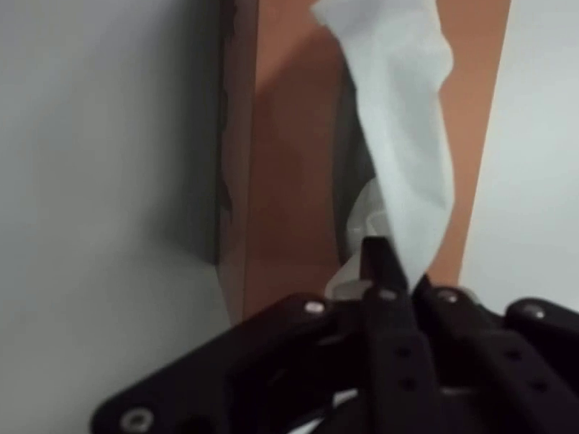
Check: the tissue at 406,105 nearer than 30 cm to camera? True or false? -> true
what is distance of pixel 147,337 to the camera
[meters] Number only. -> 0.375
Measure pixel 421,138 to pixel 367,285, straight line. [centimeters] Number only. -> 4.4
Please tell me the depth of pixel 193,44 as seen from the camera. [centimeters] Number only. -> 32.0
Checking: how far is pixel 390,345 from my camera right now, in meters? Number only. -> 0.100
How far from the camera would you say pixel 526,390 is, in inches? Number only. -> 3.5
